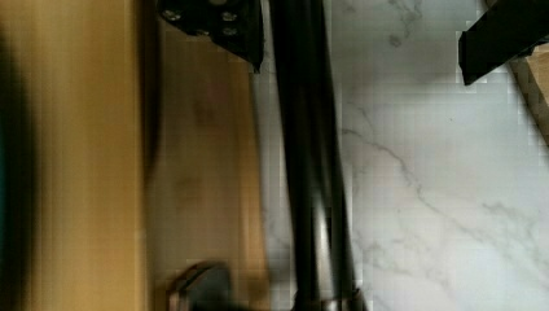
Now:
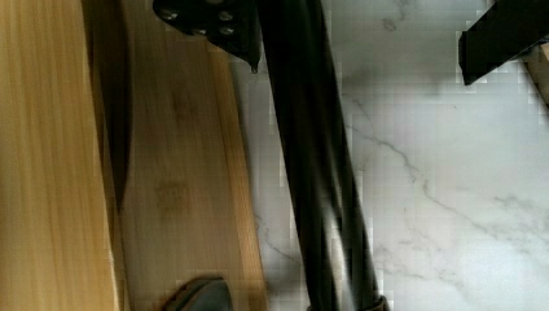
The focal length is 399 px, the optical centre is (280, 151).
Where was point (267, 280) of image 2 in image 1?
[269, 270]
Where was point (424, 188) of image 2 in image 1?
[417, 191]
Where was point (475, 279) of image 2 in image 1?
[460, 278]
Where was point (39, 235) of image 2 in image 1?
[82, 216]
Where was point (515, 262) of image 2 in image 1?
[498, 265]
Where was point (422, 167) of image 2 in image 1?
[417, 173]
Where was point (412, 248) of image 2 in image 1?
[403, 246]
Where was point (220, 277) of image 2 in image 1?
[225, 264]
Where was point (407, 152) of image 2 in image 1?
[404, 158]
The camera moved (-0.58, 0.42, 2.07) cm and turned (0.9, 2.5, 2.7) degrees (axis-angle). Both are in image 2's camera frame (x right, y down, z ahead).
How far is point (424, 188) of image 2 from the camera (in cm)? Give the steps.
Same point in image 1: (417, 191)
Lens distortion: small
Corrected for the turn = (417, 191) rotated by (-0.9, -2.5, -2.7) degrees = (400, 191)
Shift in x = 400 - 424 = -24 px
Pixels from centre = 400 - 280 = 120 px
Depth = (focal length * move right - pixels from centre * move ahead) / shift = (399 * (-0.58) - 120 * 2.07) / (-24) = (-231.42 - 248.4) / (-24) = -479.82 / (-24) = 20.0 cm
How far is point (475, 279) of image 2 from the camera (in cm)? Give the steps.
Same point in image 1: (460, 278)
Lens distortion: small
Corrected for the turn = (460, 278) rotated by (-0.9, -2.5, -2.7) degrees = (446, 274)
Shift in x = 446 - 475 = -29 px
Pixels from centre = 446 - 280 = 166 px
Depth = (focal length * move right - pixels from centre * move ahead) / shift = (399 * (-0.58) - 166 * 2.07) / (-29) = (-231.42 - 343.62) / (-29) = -575.04 / (-29) = 19.8 cm
